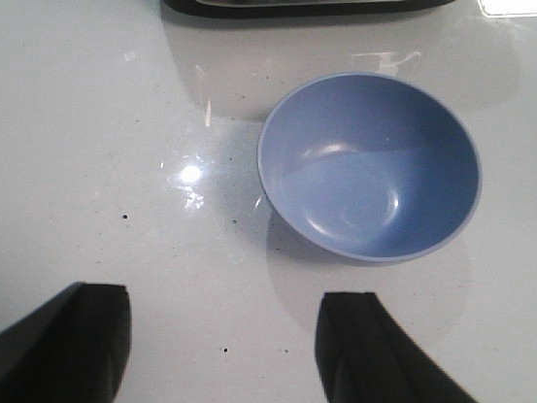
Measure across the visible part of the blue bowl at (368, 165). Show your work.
Actual size ≈ 13.3 cm
Edges: (268, 117), (469, 217)
Apparent size = sqrt((469 - 268)^2 + (217 - 117)^2) = 225 px
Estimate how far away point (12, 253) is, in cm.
33.0
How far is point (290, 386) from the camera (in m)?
0.29
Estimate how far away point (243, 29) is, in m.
0.42
